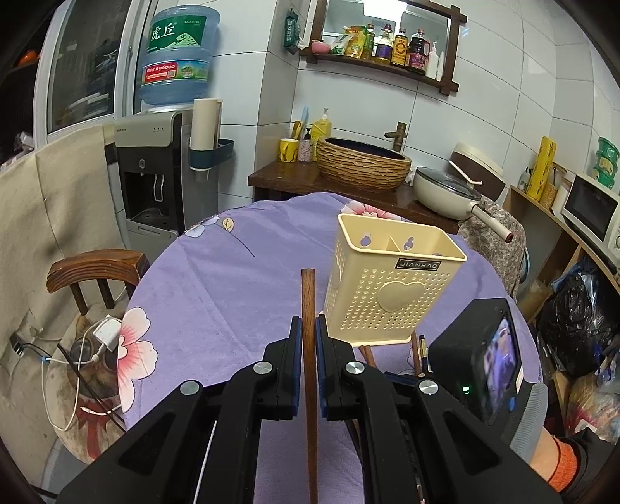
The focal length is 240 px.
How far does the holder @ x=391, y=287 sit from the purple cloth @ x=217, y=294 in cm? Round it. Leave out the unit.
24
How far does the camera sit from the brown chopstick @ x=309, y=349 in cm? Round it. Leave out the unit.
11
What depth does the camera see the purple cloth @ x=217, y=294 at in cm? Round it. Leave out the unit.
33
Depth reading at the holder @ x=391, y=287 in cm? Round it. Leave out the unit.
23
